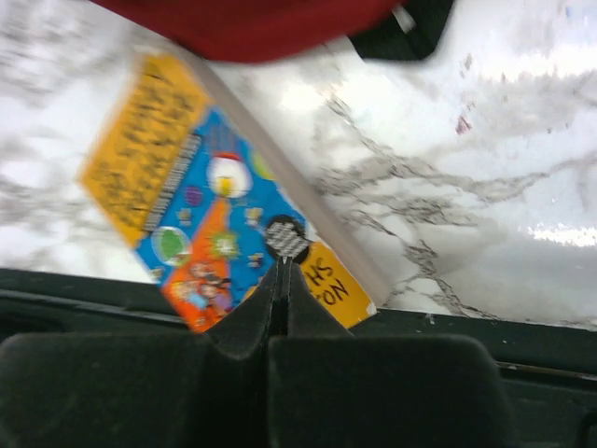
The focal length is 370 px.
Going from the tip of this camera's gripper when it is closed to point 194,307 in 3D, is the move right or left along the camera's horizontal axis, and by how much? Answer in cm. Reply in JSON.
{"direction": "left", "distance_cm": 6.8}

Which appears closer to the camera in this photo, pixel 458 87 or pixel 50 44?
pixel 458 87

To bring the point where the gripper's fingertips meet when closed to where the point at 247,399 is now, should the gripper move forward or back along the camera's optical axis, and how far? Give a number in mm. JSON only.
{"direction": "back", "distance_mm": 96}

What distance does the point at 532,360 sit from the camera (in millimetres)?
208

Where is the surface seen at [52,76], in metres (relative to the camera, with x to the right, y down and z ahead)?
(-0.195, -0.117, 0.283)

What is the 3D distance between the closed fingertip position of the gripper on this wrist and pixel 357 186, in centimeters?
9.1

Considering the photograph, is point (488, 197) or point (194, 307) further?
point (194, 307)

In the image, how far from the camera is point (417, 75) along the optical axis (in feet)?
0.64

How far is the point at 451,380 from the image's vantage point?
3.1cm

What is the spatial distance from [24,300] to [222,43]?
0.33 m

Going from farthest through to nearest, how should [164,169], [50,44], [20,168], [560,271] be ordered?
1. [20,168]
2. [50,44]
3. [164,169]
4. [560,271]

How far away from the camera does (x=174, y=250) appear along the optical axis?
0.812 feet

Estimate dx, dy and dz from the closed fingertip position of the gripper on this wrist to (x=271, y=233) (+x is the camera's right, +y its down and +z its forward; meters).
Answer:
(-0.011, -0.015, 0.064)

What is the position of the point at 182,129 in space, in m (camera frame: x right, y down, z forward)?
(-0.072, -0.058, 0.220)

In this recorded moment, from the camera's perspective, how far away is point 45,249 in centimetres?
33.2

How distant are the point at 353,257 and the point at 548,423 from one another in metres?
0.15

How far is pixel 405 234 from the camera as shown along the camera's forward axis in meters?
0.21

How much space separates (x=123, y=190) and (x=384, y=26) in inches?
7.65

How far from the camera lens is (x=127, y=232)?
0.851 ft

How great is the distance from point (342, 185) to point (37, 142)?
265 millimetres

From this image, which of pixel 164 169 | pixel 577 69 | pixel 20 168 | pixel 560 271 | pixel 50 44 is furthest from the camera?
pixel 20 168

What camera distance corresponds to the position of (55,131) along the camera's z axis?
29.5 centimetres

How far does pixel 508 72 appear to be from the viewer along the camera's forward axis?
180 millimetres

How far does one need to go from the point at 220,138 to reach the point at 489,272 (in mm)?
170

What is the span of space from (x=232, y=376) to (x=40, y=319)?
15.84 inches

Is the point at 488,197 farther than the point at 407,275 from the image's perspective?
No

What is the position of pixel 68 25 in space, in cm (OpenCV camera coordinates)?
(-17.2, -14.8, 26.8)
